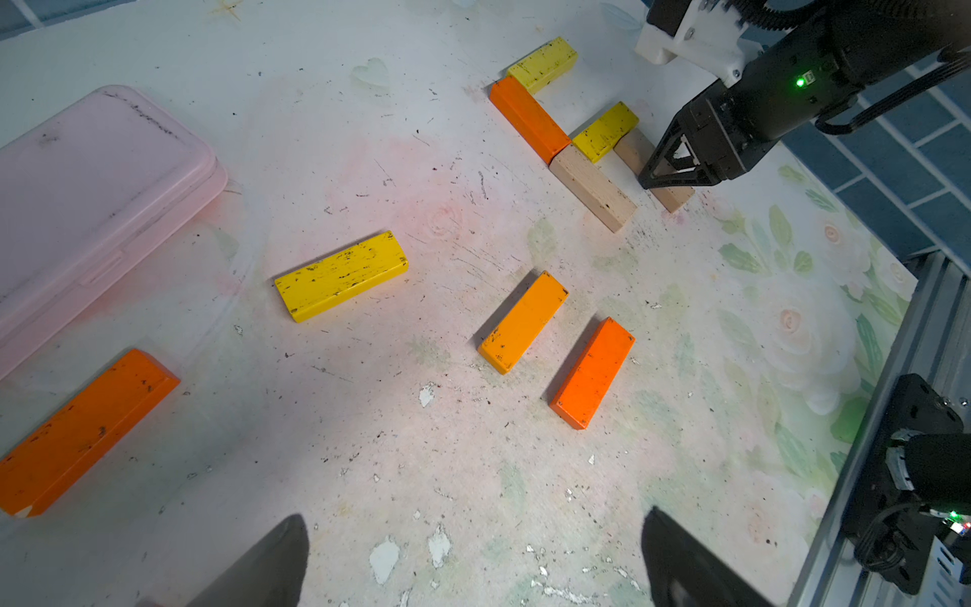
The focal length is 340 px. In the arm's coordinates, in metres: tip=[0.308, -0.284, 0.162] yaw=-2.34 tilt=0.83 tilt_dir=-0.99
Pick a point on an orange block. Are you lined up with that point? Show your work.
Orange block: at (588, 382)
Spot straight below the gripper: (425, 477)
Gap right in the image ≈ 0.121 m
Gap up in the image ≈ 0.062 m
Image right, in the arm's axes = (cos(yaw), sin(yaw)) = (cos(-2.34), sin(-2.34)) = (-0.696, -0.718)
Image up, in the arm's axes = (-sin(yaw), cos(yaw)) = (0.718, -0.696)
Move = gap right * image right + gap up * image up = 0.121 * (-0.696, -0.718) + 0.062 * (0.718, -0.696) = (-0.040, -0.130) m
Target = tip + move = (0.308, -0.284) + (-0.040, -0.130) = (0.268, -0.414) m
Length of the move = sqrt((-0.040)^2 + (-0.130)^2) = 0.136 m
Lined up (within 0.02 m)? 0.136 >= 0.02, so no
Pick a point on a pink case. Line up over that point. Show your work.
Pink case: at (109, 175)
Spot straight below the gripper: (425, 477)
Gap right in the image ≈ -0.207 m
Gap up in the image ≈ 0.170 m
Image right, in the arm's axes = (cos(yaw), sin(yaw)) = (cos(-2.34), sin(-2.34)) = (-0.696, -0.718)
Image up, in the arm's axes = (-sin(yaw), cos(yaw)) = (0.718, -0.696)
Move = gap right * image right + gap up * image up = -0.207 * (-0.696, -0.718) + 0.170 * (0.718, -0.696) = (0.266, 0.030) m
Target = tip + move = (0.308, -0.284) + (0.266, 0.030) = (0.574, -0.254) m
Length of the move = sqrt(0.266^2 + 0.030^2) = 0.268 m
Lined up before the move (within 0.02 m)? 0.268 >= 0.02, so no
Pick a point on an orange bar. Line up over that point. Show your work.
Orange bar: at (527, 117)
Spot straight below the gripper: (425, 477)
Gap right in the image ≈ 0.079 m
Gap up in the image ≈ 0.292 m
Image right, in the arm's axes = (cos(yaw), sin(yaw)) = (cos(-2.34), sin(-2.34)) = (-0.696, -0.718)
Image up, in the arm's axes = (-sin(yaw), cos(yaw)) = (0.718, -0.696)
Move = gap right * image right + gap up * image up = 0.079 * (-0.696, -0.718) + 0.292 * (0.718, -0.696) = (0.155, -0.260) m
Target = tip + move = (0.308, -0.284) + (0.155, -0.260) = (0.463, -0.544) m
Length of the move = sqrt(0.155^2 + (-0.260)^2) = 0.303 m
Lined up before the move (within 0.02 m)? 0.303 >= 0.02, so no
